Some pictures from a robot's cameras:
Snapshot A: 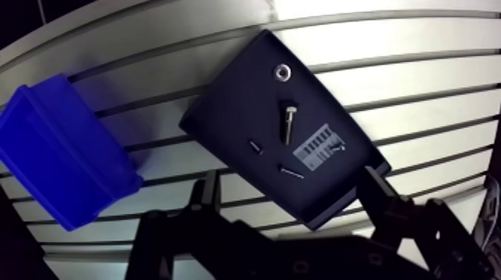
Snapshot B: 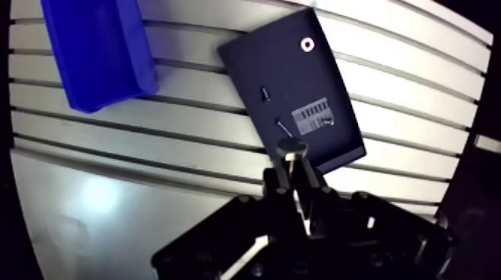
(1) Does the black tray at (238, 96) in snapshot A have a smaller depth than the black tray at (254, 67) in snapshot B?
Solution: yes
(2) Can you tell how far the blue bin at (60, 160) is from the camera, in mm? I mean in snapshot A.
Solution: 324 millimetres
